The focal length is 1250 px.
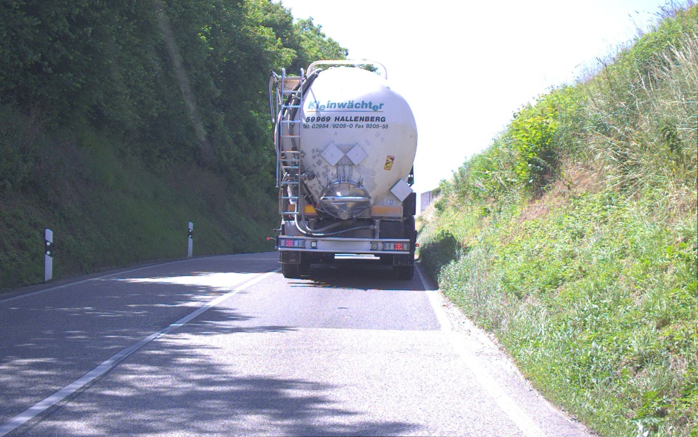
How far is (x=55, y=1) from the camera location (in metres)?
28.1

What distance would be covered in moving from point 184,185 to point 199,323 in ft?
106

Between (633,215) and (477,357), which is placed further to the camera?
(633,215)

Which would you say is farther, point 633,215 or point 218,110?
point 218,110

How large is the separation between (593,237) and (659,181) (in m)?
1.18

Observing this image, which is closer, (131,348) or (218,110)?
(131,348)

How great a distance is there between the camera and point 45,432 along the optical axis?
25.5 feet

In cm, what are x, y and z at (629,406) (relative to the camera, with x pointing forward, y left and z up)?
(842, -191, -129)

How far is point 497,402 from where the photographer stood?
9.02 meters

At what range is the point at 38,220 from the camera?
2497cm

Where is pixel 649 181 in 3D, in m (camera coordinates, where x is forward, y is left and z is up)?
(13.10, -3.18, 0.34)

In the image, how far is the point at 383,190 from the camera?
2115 centimetres

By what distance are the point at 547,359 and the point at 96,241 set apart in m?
19.0

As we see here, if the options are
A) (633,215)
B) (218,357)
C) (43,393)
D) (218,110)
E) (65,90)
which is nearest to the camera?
(43,393)

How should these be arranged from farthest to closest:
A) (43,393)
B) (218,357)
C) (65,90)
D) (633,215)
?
(65,90) → (633,215) → (218,357) → (43,393)

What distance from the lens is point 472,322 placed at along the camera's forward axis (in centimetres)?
1505

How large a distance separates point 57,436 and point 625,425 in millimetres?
3512

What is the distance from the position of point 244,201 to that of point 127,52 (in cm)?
2572

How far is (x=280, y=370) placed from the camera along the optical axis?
10.7 metres

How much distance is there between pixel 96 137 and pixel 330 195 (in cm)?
1547

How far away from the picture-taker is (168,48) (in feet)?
140

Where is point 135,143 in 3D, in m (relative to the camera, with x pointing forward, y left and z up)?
(42.40, 7.20, 2.37)

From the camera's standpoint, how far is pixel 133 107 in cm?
4044
